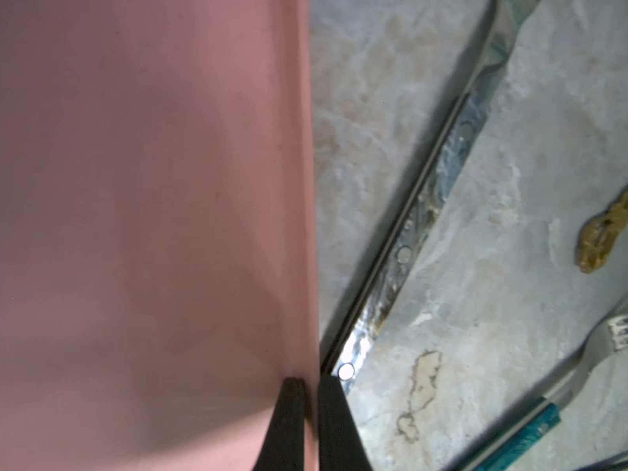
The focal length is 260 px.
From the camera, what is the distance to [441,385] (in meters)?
0.123

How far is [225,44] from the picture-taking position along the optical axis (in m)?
0.074

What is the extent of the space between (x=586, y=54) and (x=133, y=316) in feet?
0.664

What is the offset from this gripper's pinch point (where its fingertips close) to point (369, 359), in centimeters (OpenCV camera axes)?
(2.4, -0.3, 1.3)

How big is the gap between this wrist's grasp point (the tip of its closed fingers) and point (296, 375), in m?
0.007

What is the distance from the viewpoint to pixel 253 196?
8.4 centimetres

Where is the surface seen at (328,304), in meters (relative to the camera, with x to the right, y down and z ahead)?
(0.005, 0.024, 0.099)

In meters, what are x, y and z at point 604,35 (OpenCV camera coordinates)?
(0.127, -0.082, 0.117)

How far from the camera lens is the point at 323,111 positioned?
86 millimetres

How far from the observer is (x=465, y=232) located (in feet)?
0.368

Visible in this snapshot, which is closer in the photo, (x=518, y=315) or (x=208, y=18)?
(x=208, y=18)

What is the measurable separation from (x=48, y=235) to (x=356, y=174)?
0.305ft

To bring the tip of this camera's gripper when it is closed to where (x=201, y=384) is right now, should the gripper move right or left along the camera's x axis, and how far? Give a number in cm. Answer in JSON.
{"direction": "left", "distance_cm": 3.8}

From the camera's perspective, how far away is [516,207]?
11.9 cm

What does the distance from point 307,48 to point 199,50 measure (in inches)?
1.22

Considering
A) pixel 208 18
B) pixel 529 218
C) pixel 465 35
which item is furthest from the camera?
pixel 529 218

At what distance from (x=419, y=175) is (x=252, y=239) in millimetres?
67

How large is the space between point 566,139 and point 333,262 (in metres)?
0.122

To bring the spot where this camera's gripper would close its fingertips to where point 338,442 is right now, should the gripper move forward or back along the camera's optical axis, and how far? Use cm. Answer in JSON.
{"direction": "back", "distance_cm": 3.1}

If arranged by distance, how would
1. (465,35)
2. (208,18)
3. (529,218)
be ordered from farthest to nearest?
1. (529,218)
2. (465,35)
3. (208,18)

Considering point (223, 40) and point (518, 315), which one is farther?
point (518, 315)

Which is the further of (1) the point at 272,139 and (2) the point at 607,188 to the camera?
(2) the point at 607,188

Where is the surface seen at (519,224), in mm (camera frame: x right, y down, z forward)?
(94, -5, 121)

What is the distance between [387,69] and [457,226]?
64mm

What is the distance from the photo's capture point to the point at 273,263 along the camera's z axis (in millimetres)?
89

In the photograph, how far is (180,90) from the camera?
74 millimetres

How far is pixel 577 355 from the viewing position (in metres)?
0.153
